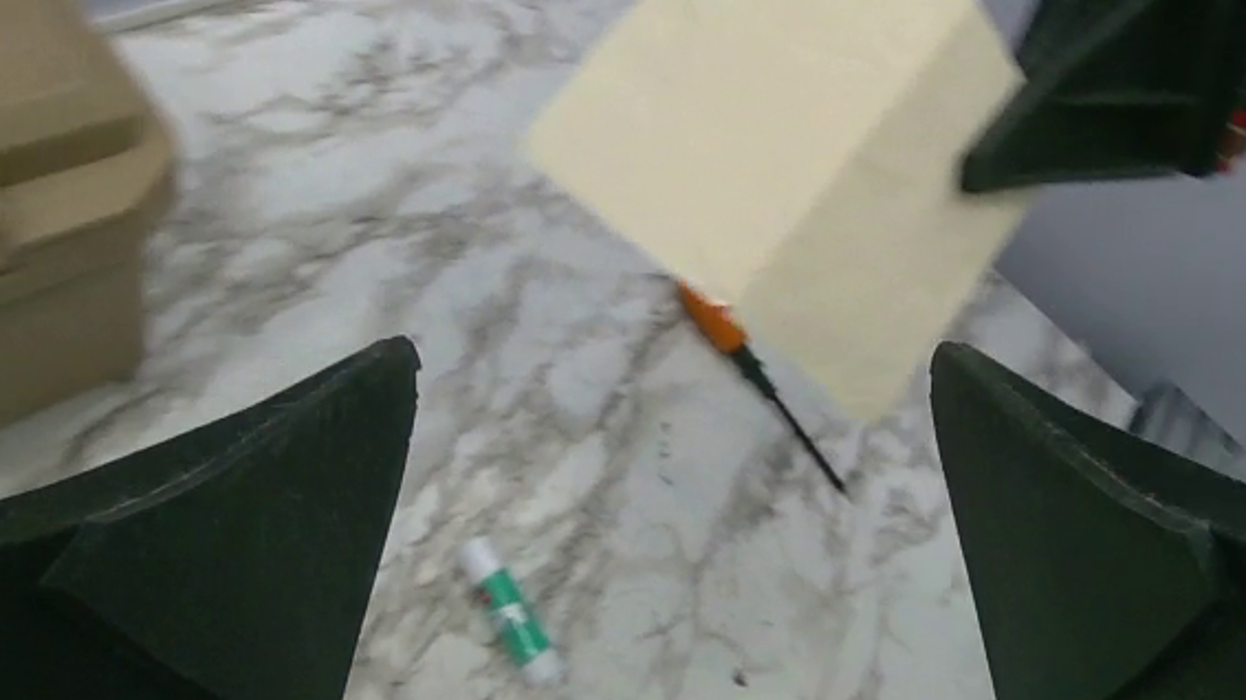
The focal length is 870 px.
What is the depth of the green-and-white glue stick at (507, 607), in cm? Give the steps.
Actual size ≈ 8.3 cm
Opposite edges: (470, 540), (549, 682)
Size in the image = √((549 - 470)² + (682 - 540)²) = 162 px
Depth = focal length × actual size / size in the image = 870 × 8.3 / 162 = 44.6 cm
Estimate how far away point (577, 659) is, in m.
0.464
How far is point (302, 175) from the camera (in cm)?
56.0
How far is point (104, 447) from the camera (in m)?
0.428
